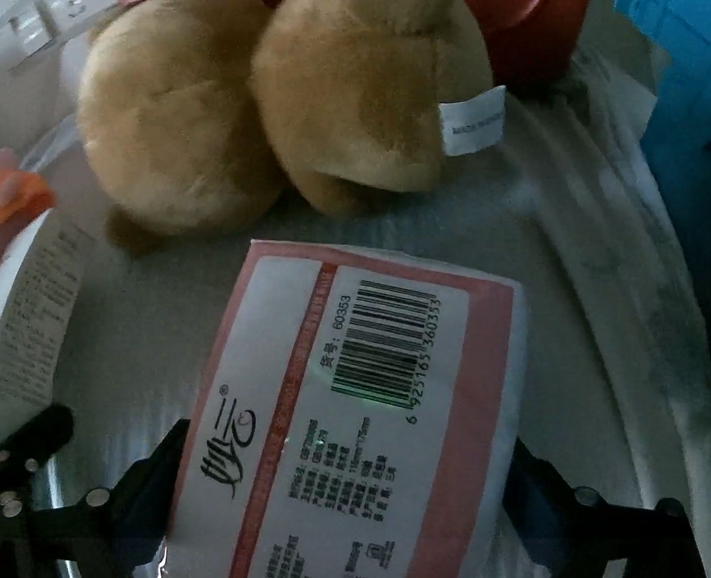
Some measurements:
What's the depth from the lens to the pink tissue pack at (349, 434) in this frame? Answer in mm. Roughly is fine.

78 millimetres.

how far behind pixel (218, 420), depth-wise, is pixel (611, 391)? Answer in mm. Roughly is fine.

44 millimetres.

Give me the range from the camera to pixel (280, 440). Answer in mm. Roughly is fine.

79 millimetres.

